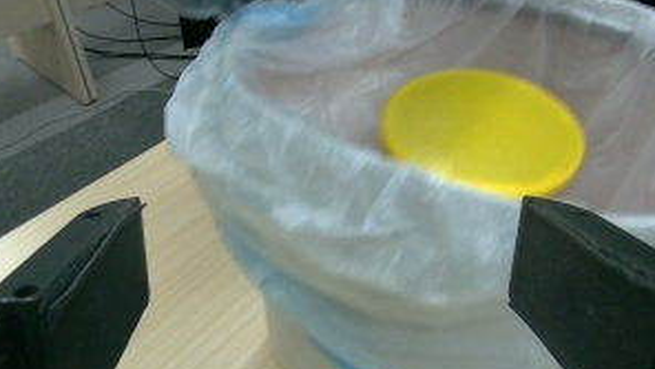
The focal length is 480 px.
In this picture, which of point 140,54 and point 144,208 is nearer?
point 144,208

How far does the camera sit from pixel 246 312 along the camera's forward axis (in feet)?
1.28

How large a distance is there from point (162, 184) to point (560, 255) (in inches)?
18.22

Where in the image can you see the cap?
[483, 131]

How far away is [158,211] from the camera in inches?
18.37

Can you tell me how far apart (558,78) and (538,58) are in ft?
0.05

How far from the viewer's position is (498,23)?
11.16 inches

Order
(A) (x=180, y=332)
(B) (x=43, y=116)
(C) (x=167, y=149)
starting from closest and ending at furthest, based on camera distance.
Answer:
1. (A) (x=180, y=332)
2. (C) (x=167, y=149)
3. (B) (x=43, y=116)

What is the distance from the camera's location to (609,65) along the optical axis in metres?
0.26

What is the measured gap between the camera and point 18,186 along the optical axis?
4.672ft

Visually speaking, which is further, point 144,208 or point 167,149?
point 167,149

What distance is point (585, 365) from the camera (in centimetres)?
7.9

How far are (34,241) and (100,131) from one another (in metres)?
1.35

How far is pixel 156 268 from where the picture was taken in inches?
16.40

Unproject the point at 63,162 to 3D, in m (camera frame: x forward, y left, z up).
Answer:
(1.523, 0.874, 0.073)

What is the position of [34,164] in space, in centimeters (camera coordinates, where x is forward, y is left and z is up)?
(150.6, 96.4, 6.6)

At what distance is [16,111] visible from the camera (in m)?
1.70

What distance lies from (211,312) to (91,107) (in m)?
1.62
